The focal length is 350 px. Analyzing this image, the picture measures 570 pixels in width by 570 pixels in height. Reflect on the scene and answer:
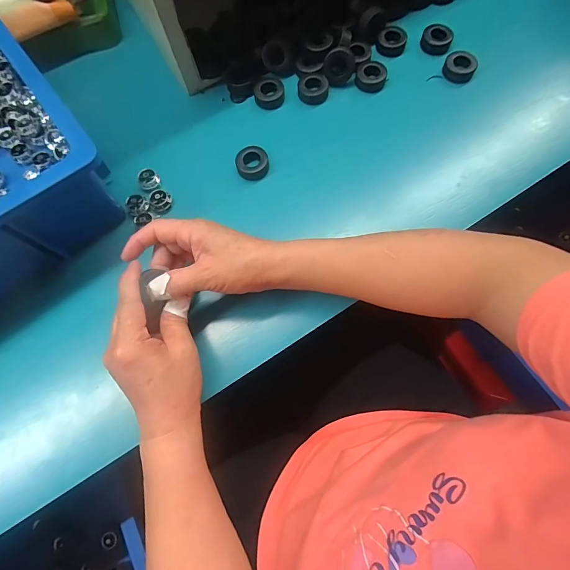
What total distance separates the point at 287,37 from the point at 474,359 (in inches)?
22.04

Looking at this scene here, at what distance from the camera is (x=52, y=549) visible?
20.22 inches

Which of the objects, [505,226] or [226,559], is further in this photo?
[505,226]

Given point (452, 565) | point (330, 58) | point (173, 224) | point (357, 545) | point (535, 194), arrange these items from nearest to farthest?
point (452, 565), point (357, 545), point (173, 224), point (330, 58), point (535, 194)

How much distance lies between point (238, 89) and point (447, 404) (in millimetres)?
489

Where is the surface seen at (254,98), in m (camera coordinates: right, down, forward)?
(-0.039, -0.244, 0.458)

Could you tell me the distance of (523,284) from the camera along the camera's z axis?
0.27m

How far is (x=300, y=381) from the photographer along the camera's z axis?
22.35 inches

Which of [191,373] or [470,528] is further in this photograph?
[191,373]

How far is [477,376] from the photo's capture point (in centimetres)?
58.5

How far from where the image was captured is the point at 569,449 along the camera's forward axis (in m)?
0.20

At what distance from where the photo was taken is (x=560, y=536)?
177mm

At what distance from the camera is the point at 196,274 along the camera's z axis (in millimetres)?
299

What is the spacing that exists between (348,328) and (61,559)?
0.54 meters

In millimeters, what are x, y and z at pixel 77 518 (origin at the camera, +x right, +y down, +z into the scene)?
(-305, 342, 514)

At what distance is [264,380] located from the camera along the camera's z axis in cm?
57.6

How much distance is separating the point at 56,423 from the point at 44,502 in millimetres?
65

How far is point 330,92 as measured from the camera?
1.531 feet

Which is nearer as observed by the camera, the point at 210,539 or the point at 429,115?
the point at 210,539

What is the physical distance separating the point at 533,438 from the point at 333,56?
0.46 metres

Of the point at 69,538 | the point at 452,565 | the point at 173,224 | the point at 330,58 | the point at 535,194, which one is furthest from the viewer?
the point at 535,194

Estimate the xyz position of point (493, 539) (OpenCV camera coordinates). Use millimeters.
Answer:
(119, 145, 199)

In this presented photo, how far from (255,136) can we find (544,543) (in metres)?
0.47
